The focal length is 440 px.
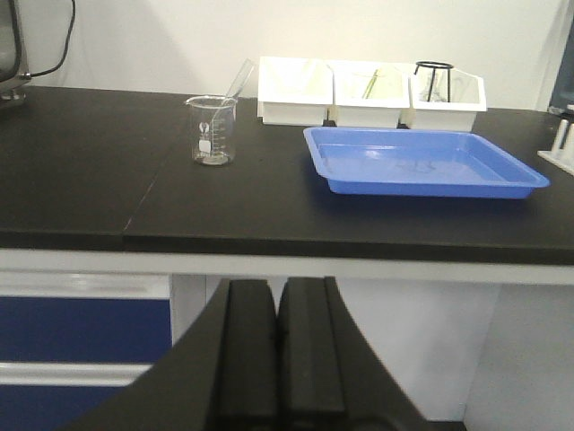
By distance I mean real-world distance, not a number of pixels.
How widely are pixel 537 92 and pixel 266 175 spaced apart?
0.91 metres

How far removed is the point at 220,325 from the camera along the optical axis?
97 millimetres

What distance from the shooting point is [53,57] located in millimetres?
1141

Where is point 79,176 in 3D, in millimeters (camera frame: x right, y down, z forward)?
(-287, -31, 642)

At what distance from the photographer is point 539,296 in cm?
86.5

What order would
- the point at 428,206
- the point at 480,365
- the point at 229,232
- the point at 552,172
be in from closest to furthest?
the point at 229,232 < the point at 428,206 < the point at 552,172 < the point at 480,365

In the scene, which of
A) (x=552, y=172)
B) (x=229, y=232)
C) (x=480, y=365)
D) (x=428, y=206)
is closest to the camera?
(x=229, y=232)

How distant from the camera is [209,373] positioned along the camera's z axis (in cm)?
7.8

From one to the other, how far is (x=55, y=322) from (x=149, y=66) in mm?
771

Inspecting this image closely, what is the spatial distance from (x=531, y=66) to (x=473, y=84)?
34.3cm

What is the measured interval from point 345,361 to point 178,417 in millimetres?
34

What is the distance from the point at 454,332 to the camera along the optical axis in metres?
1.05

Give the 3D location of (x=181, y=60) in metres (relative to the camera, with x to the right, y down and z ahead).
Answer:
(-0.251, -0.356, 1.150)

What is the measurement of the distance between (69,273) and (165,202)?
14.2 cm

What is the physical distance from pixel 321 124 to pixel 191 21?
0.45 meters

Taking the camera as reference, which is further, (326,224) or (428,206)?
(428,206)

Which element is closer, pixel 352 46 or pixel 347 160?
pixel 347 160

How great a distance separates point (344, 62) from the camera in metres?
1.10

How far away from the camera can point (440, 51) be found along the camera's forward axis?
3.766 feet

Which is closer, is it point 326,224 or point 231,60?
point 326,224

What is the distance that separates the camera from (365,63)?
1.10 meters

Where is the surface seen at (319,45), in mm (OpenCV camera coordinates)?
(107, -392, 1138)

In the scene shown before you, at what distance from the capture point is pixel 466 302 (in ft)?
3.34
